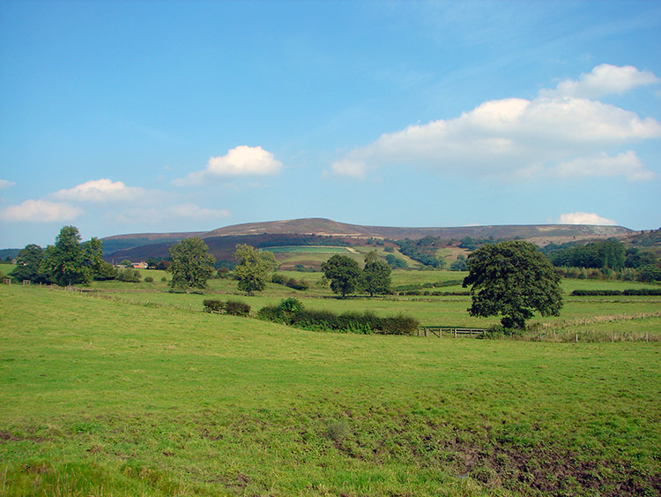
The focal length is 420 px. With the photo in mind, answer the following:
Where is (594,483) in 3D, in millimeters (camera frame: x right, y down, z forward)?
(6496, 5770, 10367)

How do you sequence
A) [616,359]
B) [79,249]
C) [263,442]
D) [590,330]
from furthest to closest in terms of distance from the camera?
1. [79,249]
2. [590,330]
3. [616,359]
4. [263,442]

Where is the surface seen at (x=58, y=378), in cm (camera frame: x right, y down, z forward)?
(-1224, 583, 1897)

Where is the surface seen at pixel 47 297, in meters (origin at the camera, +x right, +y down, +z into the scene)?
(-30.48, 5.21, 45.31)

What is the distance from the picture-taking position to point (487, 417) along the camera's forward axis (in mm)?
15359

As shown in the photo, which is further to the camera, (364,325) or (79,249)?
(79,249)

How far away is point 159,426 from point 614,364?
84.0 ft

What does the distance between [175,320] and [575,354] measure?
34.1m

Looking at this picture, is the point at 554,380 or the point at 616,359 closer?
the point at 554,380

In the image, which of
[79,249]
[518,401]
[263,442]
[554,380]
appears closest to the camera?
[263,442]

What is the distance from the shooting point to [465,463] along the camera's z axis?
1165cm

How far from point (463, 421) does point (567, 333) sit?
1158 inches

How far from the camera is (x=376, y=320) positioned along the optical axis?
148 feet

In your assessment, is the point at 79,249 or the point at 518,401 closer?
the point at 518,401

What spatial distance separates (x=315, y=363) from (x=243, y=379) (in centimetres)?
627

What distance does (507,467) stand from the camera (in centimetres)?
1134

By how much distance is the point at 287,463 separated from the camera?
35.7 ft

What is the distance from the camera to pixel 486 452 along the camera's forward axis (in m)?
12.4

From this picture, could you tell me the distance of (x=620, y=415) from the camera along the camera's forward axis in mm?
15062

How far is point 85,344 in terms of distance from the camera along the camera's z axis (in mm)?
27266

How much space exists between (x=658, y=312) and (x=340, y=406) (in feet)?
184

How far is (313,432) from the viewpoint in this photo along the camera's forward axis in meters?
13.5

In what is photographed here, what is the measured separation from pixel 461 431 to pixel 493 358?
639 inches
